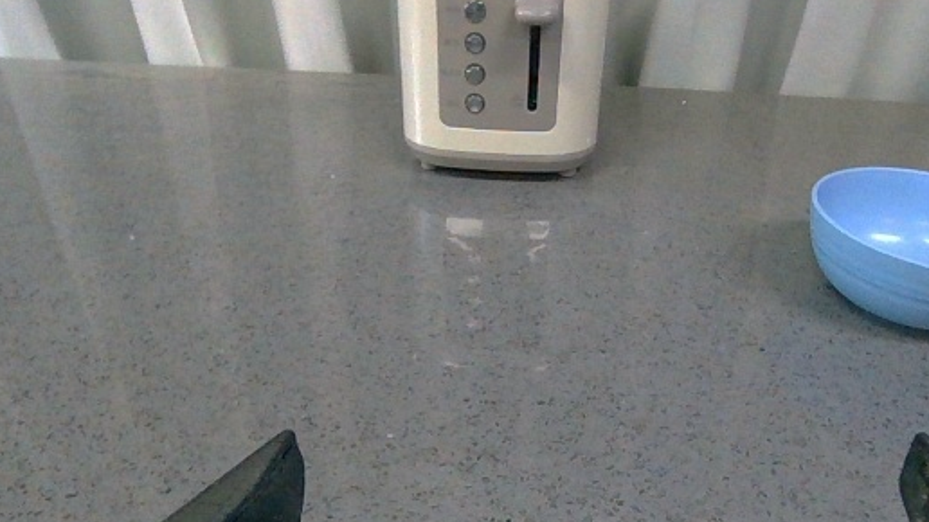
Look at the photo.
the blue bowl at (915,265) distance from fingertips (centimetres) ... 30.9
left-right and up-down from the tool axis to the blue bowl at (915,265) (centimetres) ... right by 18.1, down by 8.8
